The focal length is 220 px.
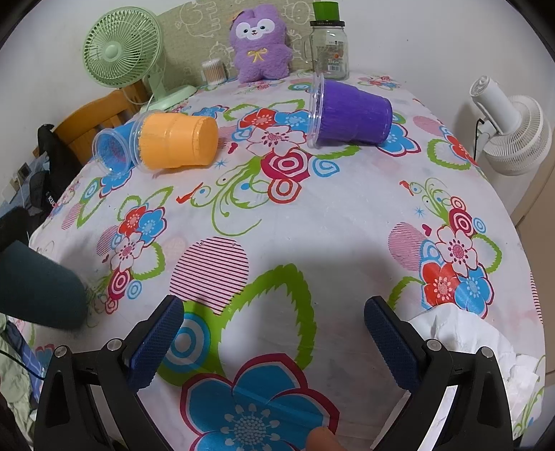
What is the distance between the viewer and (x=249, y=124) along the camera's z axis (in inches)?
10.73

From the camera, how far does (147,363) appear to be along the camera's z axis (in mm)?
63

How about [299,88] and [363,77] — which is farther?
[363,77]

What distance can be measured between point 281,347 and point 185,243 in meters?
0.106

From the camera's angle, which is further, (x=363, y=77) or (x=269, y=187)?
(x=363, y=77)

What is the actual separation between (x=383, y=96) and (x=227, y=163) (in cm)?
30.5

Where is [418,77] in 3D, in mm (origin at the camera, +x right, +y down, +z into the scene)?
(405, -431, 428)

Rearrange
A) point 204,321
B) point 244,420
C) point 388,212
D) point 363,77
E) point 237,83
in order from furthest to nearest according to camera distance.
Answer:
point 237,83 > point 363,77 > point 388,212 > point 204,321 > point 244,420

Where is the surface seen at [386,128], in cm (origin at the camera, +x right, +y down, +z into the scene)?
(10.5, -9.4, 18.0)

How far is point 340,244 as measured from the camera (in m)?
0.141

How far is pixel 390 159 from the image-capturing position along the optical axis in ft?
0.626

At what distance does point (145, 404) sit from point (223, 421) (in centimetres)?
5.5

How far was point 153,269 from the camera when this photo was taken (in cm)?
14.9

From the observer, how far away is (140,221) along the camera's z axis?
187mm

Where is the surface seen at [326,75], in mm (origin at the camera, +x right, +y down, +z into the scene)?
(104, -320, 382)

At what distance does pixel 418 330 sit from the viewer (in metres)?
0.096

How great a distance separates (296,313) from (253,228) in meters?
0.070

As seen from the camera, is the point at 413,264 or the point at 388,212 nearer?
the point at 413,264

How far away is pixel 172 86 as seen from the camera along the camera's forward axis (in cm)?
53.4

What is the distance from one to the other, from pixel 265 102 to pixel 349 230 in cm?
28.1

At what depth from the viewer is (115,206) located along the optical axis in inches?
8.42

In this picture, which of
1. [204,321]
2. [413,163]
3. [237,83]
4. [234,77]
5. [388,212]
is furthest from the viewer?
[234,77]

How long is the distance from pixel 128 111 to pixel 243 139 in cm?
65.7
